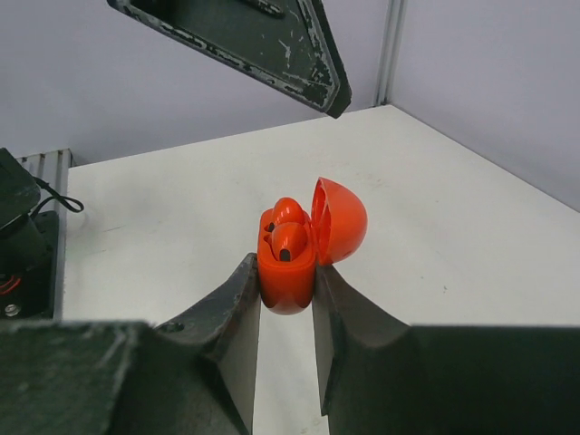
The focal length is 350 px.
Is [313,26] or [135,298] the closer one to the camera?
[313,26]

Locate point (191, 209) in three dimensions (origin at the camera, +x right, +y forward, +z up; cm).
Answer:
(-14.9, 52.7, 1.5)

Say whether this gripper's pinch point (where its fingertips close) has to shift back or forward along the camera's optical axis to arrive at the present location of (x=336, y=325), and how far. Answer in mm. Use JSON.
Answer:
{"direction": "back", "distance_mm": 71}

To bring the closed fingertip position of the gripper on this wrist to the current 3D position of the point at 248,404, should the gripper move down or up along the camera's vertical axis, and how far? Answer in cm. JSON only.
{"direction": "down", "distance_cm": 3.5}

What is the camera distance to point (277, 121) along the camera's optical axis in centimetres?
83.7

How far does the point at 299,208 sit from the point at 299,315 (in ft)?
0.877

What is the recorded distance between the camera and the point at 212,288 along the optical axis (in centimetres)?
41.3

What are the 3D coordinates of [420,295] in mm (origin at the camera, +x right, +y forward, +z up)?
(150, 407, -88)

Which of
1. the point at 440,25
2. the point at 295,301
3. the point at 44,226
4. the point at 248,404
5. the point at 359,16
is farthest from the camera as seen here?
the point at 359,16

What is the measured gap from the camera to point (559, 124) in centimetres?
54.6

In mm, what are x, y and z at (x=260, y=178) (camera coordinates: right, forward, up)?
(-52, 595, 69)

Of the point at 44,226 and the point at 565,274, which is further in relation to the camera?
the point at 44,226

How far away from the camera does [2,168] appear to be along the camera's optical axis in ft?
1.190

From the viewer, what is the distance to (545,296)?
40.7 centimetres

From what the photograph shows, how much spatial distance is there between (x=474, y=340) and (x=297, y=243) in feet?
0.297

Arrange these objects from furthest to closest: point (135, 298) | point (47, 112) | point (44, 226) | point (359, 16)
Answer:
1. point (359, 16)
2. point (47, 112)
3. point (44, 226)
4. point (135, 298)

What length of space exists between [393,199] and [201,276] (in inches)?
12.32

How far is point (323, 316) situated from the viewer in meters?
0.103

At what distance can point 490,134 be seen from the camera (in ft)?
2.158

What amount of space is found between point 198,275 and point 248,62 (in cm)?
33.7

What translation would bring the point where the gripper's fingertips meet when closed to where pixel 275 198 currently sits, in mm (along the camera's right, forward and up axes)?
(-24, 402, 51)

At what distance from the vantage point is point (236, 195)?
1.827 feet

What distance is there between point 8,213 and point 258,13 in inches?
14.95

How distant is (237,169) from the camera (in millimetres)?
617

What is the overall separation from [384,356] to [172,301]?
391 millimetres

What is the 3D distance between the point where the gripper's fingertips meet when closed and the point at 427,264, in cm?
34.5
